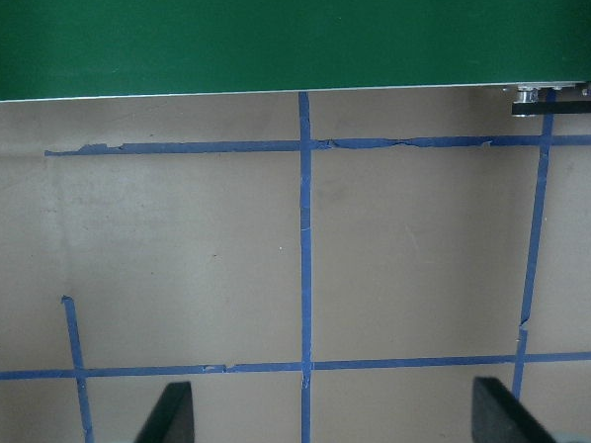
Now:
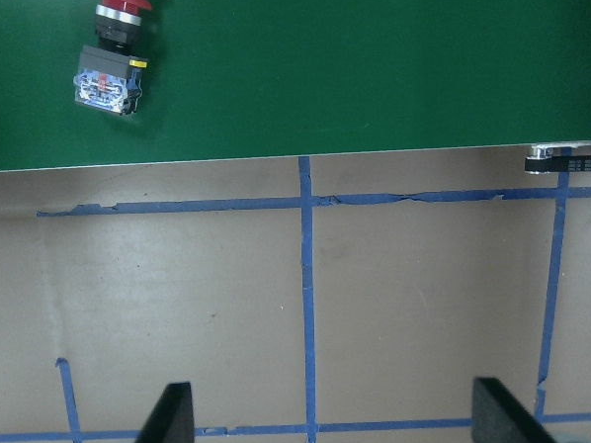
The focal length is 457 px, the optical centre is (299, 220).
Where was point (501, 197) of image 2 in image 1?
[489, 143]
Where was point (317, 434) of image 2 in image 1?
[312, 371]
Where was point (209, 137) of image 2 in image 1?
[216, 70]
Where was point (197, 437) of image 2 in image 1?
[196, 376]
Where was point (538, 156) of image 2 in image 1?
[524, 100]
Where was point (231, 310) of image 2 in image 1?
[232, 250]
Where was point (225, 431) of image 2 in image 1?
[224, 369]
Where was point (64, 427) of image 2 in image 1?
[68, 364]
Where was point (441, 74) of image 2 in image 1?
[436, 14]
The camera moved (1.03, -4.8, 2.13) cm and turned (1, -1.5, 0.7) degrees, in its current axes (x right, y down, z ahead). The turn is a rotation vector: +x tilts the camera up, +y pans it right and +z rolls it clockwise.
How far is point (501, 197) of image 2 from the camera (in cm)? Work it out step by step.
In image 1: (489, 143)
Lens distortion: small
Corrected for the turn = (489, 143) rotated by (-1, 1.5, -0.7) degrees = (502, 148)
Shift in y = 148 - 197 = -49 px
Pixels from centre = 148 - 220 = -72 px
Depth = (focal length * move down - pixels from centre * move ahead) / shift = (457 * (-4.8) - (-72) * 2.13) / (-49) = (-2193.6 - (-153.36)) / (-49) = -2040.24 / (-49) = 41.6 cm
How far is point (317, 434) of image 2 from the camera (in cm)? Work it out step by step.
In image 1: (312, 371)
Lens distortion: small
Corrected for the turn = (312, 371) rotated by (-1, 1.5, -0.7) degrees = (326, 380)
Shift in y = 380 - 434 = -54 px
Pixels from centre = 380 - 220 = 160 px
Depth = (focal length * move down - pixels from centre * move ahead) / shift = (457 * (-4.8) - 160 * 2.13) / (-54) = (-2193.6 - 340.8) / (-54) = -2534.4 / (-54) = 46.9 cm
